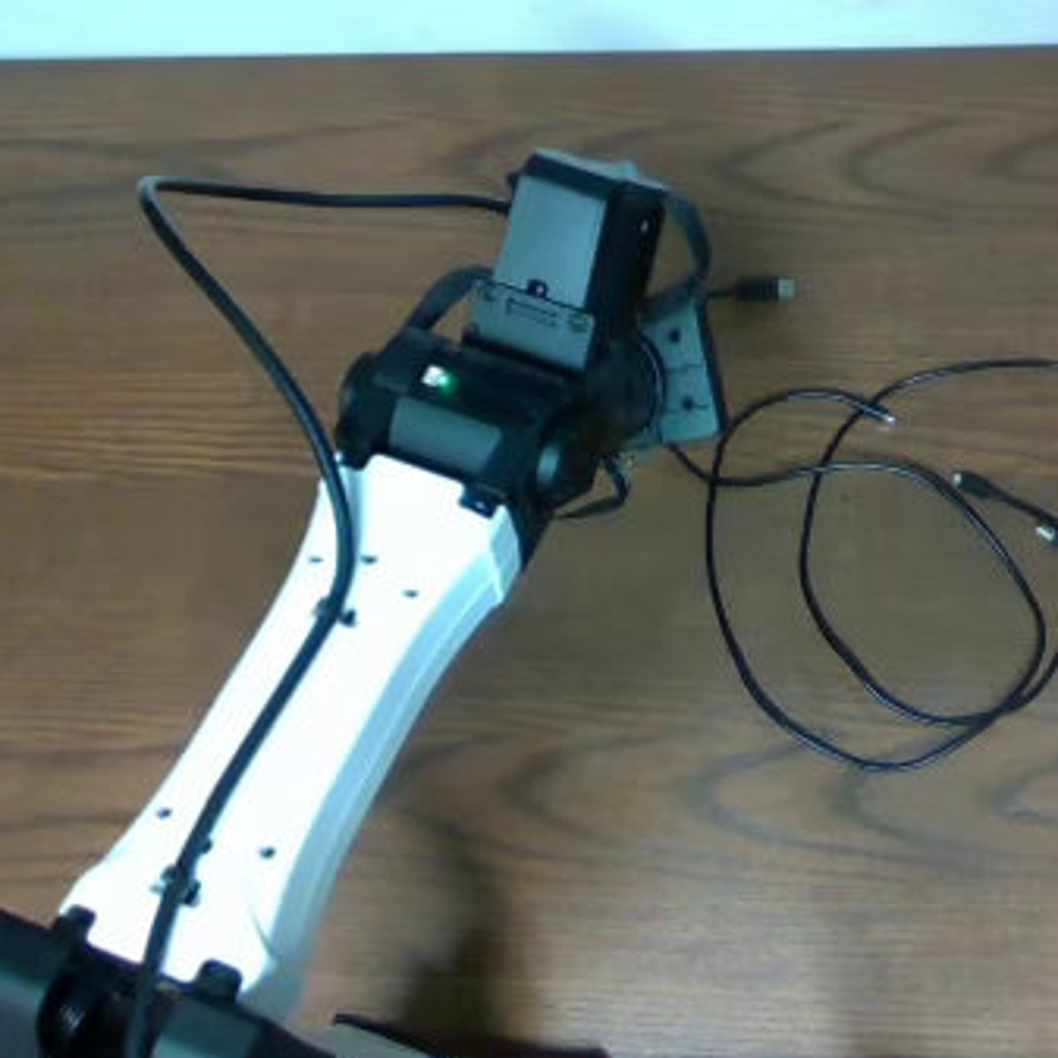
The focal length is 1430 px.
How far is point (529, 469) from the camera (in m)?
0.496
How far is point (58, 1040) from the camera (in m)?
0.451
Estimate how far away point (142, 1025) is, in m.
0.458
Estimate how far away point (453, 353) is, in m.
0.510
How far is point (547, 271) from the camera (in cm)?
53.9
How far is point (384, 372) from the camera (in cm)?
50.3
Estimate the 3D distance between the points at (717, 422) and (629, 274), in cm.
11.7
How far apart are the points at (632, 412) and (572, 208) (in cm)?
11.3
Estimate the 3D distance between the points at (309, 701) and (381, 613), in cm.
3.6
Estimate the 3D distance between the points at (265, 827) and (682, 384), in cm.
31.0
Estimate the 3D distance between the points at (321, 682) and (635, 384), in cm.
22.7
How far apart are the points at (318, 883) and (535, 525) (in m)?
0.148
